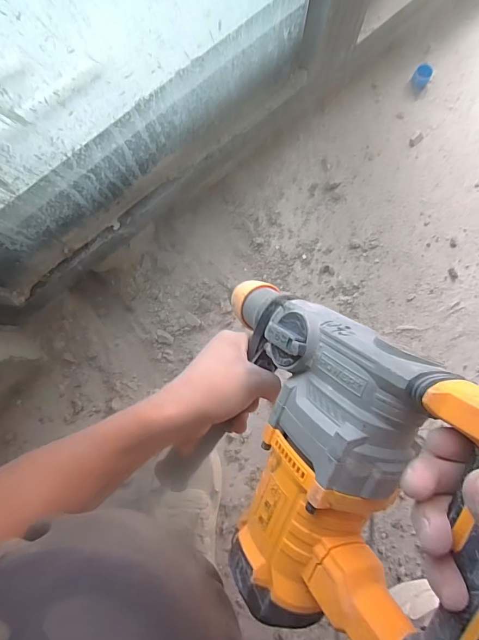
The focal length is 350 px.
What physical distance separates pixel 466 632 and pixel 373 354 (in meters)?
0.142

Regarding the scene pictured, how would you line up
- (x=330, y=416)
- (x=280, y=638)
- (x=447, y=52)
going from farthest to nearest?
(x=447, y=52)
(x=280, y=638)
(x=330, y=416)

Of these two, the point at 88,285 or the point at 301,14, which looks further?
the point at 88,285

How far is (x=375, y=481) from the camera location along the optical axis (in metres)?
0.228

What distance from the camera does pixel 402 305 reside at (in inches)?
22.22

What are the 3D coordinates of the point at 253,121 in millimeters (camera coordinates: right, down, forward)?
(21, -295, 516)

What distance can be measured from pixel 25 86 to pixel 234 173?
320 millimetres

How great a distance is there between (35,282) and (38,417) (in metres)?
0.225

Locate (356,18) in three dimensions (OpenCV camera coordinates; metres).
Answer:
(0.159, -0.409, 0.472)

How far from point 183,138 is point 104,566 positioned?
0.478 metres

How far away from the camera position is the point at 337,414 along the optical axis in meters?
0.240

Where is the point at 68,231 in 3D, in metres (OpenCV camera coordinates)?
(-0.233, -0.120, 0.472)

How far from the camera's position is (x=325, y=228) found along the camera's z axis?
0.583m

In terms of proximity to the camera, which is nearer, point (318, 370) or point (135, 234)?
point (318, 370)

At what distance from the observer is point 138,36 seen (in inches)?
14.25

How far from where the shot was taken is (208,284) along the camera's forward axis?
0.575 meters

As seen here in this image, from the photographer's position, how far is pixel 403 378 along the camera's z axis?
20.6cm

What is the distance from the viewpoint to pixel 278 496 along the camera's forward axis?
0.262 metres

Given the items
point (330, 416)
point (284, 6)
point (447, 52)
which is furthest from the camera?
point (447, 52)

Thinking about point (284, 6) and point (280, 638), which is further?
point (280, 638)

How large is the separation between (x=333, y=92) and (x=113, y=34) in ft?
1.271

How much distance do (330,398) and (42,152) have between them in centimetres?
41.3

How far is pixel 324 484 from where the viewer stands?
0.226 meters
